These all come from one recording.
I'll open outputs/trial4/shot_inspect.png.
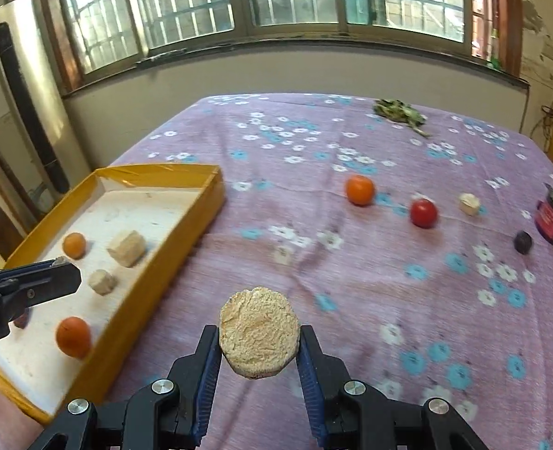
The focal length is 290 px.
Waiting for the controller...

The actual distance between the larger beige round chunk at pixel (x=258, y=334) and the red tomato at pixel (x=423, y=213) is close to 0.23 metres.
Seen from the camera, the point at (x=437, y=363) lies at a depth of 0.17 metres.
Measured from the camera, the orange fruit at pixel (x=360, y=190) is 0.30 metres away.
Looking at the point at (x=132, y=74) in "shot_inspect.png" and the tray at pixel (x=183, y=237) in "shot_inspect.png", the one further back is the point at (x=132, y=74) in "shot_inspect.png".
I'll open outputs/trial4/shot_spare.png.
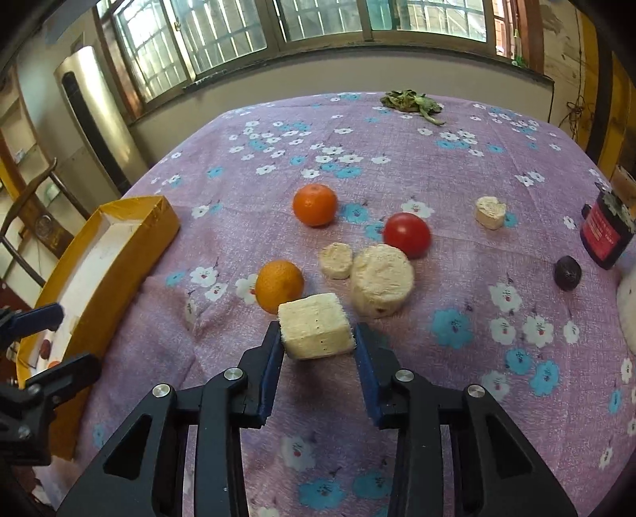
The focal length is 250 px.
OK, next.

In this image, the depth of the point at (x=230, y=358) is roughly 0.14 metres.
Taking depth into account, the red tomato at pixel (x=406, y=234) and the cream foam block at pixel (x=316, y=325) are 0.08 metres apart.
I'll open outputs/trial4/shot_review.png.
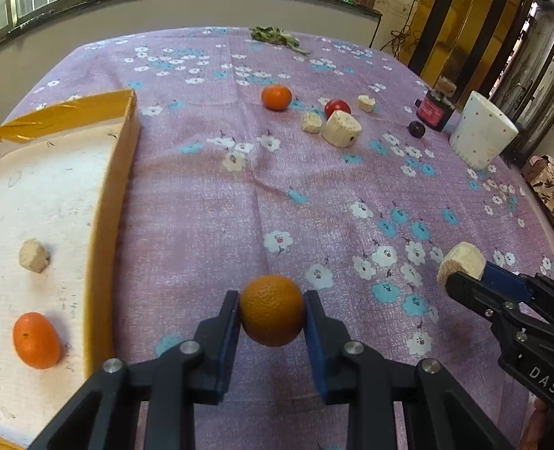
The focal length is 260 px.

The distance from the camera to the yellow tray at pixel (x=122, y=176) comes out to 0.17 metres.
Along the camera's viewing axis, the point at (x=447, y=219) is 0.24 metres out.
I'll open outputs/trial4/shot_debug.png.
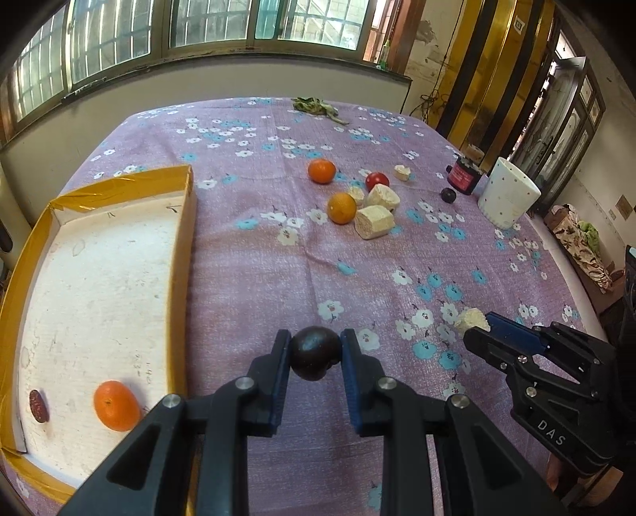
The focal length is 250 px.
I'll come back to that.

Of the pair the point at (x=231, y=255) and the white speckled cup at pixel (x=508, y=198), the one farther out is the white speckled cup at pixel (x=508, y=198).
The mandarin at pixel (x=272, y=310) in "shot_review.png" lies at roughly 0.10 metres from the camera.
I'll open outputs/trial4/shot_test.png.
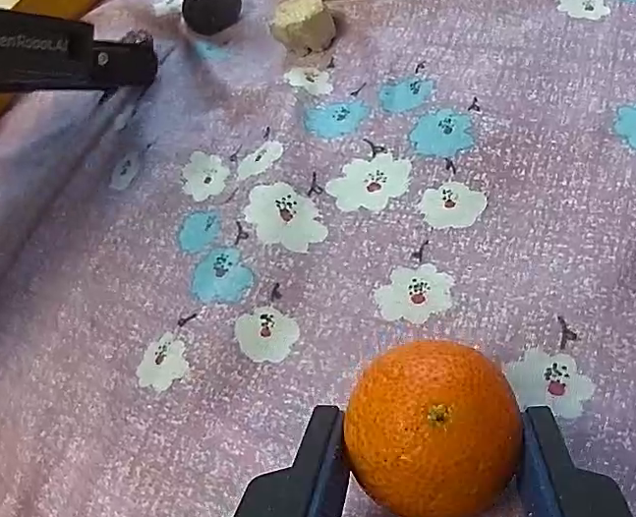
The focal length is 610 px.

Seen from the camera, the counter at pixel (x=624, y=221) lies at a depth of 0.15 metres.
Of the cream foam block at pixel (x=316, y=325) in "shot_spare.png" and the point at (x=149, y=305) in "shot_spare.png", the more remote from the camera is the point at (x=149, y=305) in "shot_spare.png".
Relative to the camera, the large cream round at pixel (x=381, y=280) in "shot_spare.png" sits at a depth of 0.12 metres.
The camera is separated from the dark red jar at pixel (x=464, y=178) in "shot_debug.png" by 0.36 metres.
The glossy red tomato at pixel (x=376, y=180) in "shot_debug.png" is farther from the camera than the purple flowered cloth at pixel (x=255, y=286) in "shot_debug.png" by 0.09 metres.
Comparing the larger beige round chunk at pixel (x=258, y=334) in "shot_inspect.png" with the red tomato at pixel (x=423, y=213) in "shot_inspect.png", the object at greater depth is the red tomato.
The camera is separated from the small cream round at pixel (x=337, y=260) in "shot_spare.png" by 0.15 metres.
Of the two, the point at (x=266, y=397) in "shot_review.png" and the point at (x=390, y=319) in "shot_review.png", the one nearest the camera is the point at (x=266, y=397) in "shot_review.png".
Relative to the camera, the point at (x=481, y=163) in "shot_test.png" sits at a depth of 0.17 metres.
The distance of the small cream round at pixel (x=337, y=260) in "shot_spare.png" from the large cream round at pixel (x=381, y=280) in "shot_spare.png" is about 0.04 metres.
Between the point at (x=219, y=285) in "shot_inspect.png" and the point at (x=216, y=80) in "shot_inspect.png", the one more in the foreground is the point at (x=219, y=285) in "shot_inspect.png".
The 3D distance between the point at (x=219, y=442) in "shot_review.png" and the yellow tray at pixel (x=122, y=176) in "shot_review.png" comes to 0.19 metres.
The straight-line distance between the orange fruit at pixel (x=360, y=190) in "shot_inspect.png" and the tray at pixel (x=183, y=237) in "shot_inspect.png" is 0.19 metres.
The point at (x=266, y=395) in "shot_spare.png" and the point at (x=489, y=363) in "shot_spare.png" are 0.12 metres apart.
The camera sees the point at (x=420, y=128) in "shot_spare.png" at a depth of 0.28 metres.
